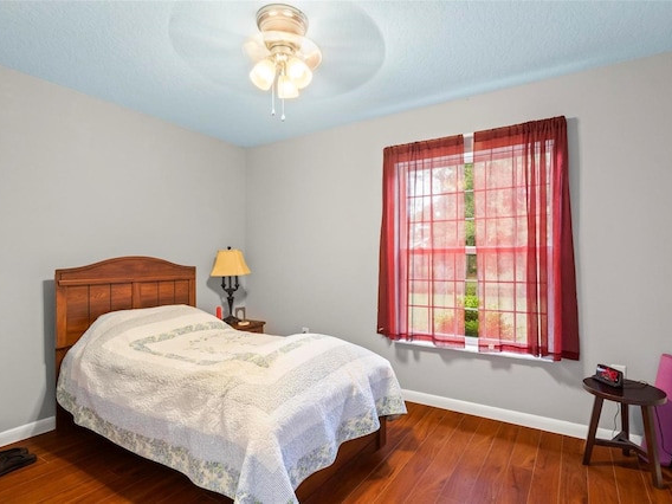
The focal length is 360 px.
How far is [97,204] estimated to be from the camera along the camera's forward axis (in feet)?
9.76

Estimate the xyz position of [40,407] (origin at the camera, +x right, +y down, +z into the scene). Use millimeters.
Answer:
(-2104, 1113, 2650)

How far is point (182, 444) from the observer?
1.76 meters

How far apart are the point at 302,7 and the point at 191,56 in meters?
0.85

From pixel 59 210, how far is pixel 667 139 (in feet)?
13.7

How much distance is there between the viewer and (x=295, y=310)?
3.84 metres

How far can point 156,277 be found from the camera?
3.23 metres

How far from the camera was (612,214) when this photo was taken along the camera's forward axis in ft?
7.51

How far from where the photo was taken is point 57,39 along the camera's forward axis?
2165 millimetres

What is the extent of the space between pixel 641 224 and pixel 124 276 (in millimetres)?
3792

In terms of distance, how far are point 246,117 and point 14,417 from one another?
2820 mm

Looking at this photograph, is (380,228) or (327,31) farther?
(380,228)

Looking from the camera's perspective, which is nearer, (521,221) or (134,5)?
(134,5)

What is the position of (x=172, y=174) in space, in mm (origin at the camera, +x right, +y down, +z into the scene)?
(-1567, -745, 3506)

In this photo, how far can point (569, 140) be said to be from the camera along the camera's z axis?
2432 mm

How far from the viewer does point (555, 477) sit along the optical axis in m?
1.97

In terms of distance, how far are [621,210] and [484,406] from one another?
1714 mm

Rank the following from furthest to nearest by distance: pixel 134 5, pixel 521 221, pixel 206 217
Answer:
pixel 206 217 → pixel 521 221 → pixel 134 5

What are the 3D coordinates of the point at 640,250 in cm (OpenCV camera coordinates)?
(195, -1, 220)

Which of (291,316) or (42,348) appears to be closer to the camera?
(42,348)

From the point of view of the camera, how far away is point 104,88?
277cm

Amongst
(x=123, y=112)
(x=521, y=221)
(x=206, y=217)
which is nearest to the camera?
(x=521, y=221)

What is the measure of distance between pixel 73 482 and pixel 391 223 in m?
2.71
